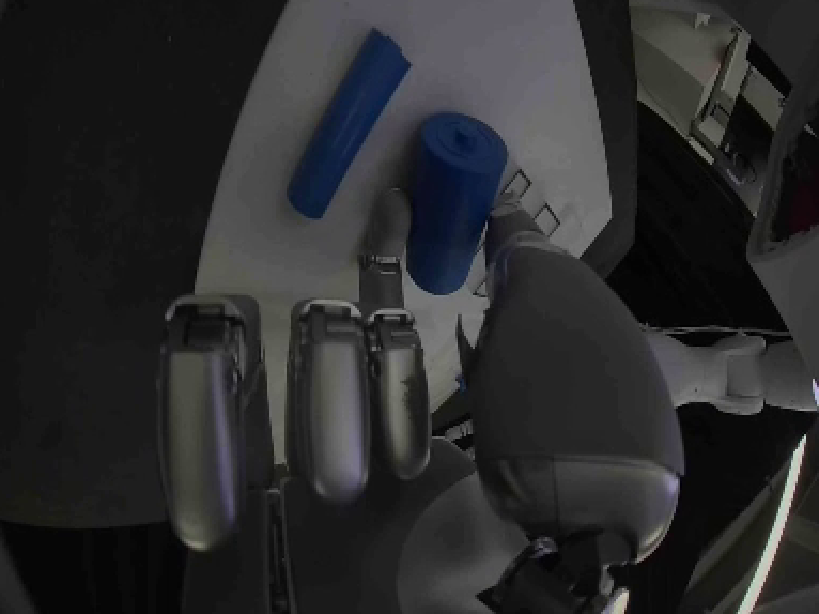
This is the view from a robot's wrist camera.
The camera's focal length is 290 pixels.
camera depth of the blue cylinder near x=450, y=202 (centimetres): 10.2
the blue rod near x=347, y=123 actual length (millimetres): 53
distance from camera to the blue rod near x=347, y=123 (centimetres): 8.1
